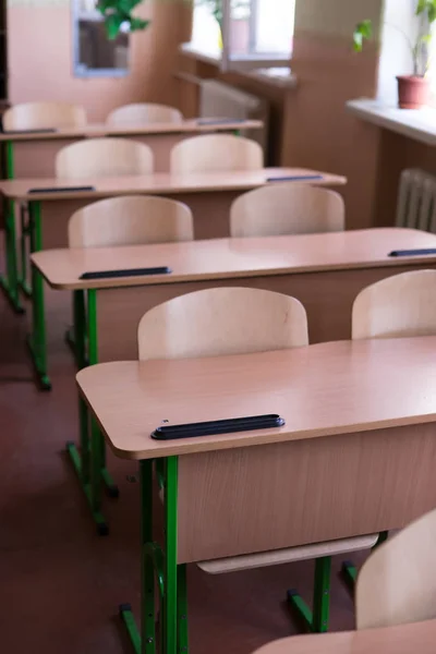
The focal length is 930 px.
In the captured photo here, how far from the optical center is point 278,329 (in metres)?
2.43

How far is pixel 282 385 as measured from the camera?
7.16 ft

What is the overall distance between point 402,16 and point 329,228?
4.96 ft

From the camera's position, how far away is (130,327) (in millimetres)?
3014

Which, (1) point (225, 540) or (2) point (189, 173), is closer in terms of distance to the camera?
(1) point (225, 540)

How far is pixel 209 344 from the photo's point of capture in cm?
240

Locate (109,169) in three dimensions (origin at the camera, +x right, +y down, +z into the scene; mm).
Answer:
(-519, -753, 4430)

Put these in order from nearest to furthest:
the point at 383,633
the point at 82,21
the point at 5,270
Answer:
the point at 383,633
the point at 5,270
the point at 82,21

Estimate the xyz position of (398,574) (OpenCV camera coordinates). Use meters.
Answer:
(0.27, 0.37, 1.37)

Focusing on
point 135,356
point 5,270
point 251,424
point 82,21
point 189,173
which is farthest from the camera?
point 82,21

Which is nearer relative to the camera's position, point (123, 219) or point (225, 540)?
point (225, 540)

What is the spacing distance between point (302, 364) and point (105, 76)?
5.53 metres

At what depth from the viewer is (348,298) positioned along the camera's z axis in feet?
10.8

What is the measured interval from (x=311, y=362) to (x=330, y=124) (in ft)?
10.6

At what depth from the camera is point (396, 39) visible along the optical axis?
4660 millimetres

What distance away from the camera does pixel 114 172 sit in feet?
14.6

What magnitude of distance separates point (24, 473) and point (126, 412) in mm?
1363

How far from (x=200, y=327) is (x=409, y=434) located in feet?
1.99

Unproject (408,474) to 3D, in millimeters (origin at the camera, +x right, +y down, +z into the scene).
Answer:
(435, 338, 2119)

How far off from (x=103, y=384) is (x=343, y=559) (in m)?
1.07

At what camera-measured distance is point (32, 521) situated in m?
2.95

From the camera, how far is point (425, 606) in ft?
4.61

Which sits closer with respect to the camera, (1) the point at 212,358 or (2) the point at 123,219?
(1) the point at 212,358
